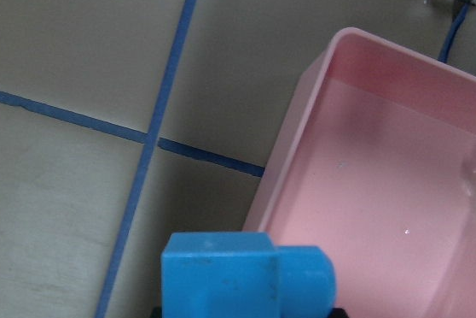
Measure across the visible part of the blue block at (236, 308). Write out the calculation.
Real size ≈ 5.7 cm
Opposite edges: (161, 308), (332, 308)
Size in pixels = 332 − 161 = 171 px
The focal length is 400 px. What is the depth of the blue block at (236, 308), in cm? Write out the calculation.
Distance from the camera = focal length × real size ÷ size in pixels = 400 × 5.7 ÷ 171 = 13.3 cm
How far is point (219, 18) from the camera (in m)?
0.364
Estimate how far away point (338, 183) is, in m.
0.384
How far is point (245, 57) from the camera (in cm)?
36.9
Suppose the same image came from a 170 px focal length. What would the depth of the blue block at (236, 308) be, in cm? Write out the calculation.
Distance from the camera = focal length × real size ÷ size in pixels = 170 × 5.7 ÷ 171 = 5.7 cm
